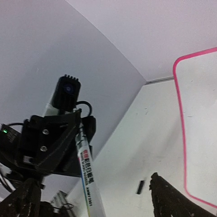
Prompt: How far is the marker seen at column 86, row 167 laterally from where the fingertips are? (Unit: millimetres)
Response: 8mm to the left

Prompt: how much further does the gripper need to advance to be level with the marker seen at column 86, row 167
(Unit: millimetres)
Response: 21mm

